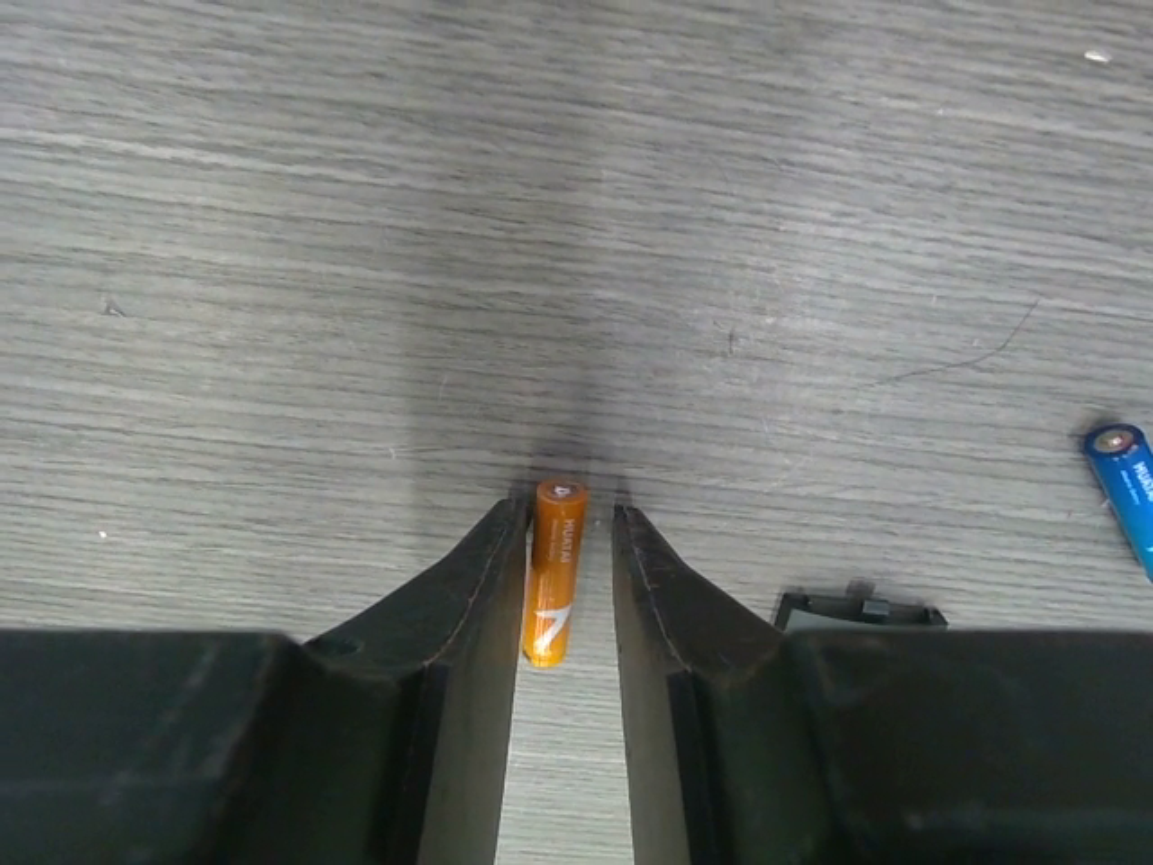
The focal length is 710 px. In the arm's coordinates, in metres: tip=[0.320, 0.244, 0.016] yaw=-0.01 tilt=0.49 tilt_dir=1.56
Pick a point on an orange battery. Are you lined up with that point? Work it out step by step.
Orange battery: at (559, 523)
Where the gripper would land: (566, 516)
Error right in the image ≈ -0.001 m
Error up in the image ≈ 0.001 m
Image right, in the arm's axes = (cos(yaw), sin(yaw)) = (cos(-0.01), sin(-0.01)) = (1.000, -0.010)
Image up, in the arm's axes = (-sin(yaw), cos(yaw)) = (0.010, 1.000)
Move = error right * image right + error up * image up = -0.001 * (1.000, -0.010) + 0.001 * (0.010, 1.000) = (-0.001, 0.001) m
Goal = tip + move = (0.320, 0.244) + (-0.001, 0.001) = (0.319, 0.245) m
Distance to move = sqrt((-0.001)^2 + 0.001^2) = 0.001 m
Lined up (within 0.02 m)? 0.001 < 0.02, so yes
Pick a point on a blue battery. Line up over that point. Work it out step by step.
Blue battery: at (1119, 451)
Where the gripper would land: (566, 516)
Error right in the image ≈ 0.111 m
Error up in the image ≈ 0.018 m
Image right, in the arm's axes = (cos(yaw), sin(yaw)) = (cos(-0.01), sin(-0.01)) = (1.000, -0.010)
Image up, in the arm's axes = (-sin(yaw), cos(yaw)) = (0.010, 1.000)
Move = error right * image right + error up * image up = 0.111 * (1.000, -0.010) + 0.018 * (0.010, 1.000) = (0.111, 0.017) m
Goal = tip + move = (0.320, 0.244) + (0.111, 0.017) = (0.431, 0.261) m
Distance to move = sqrt(0.111^2 + 0.017^2) = 0.112 m
Lined up already (within 0.02 m)? 0.112 >= 0.02, so no
